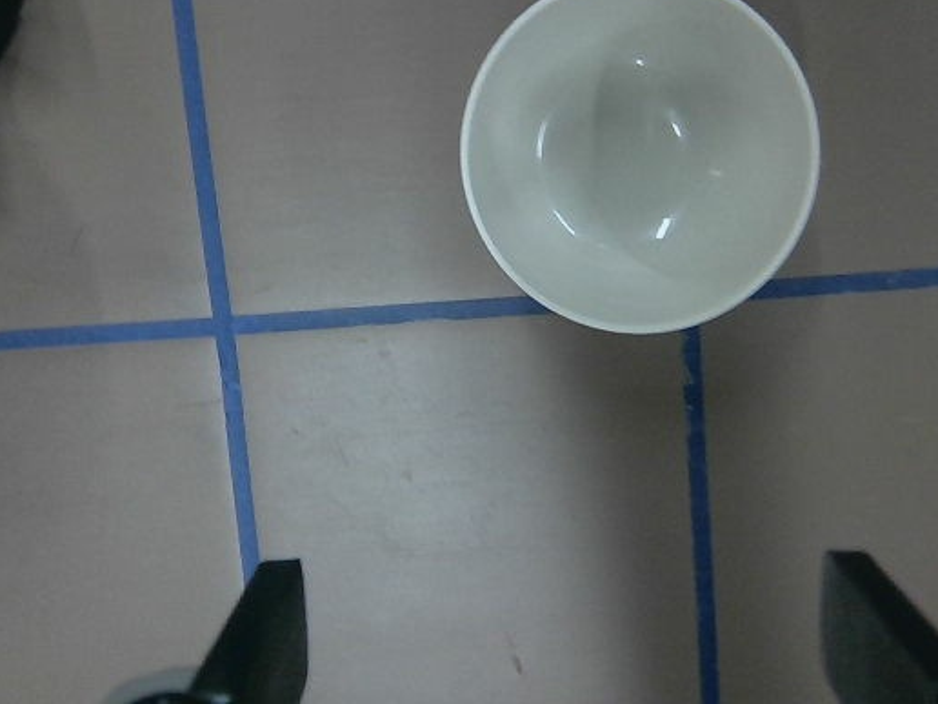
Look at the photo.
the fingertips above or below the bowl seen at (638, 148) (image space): below
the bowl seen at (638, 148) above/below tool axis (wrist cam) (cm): 9 up
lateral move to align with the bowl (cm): 6 right
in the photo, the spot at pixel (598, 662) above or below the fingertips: below
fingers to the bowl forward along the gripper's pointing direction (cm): 28
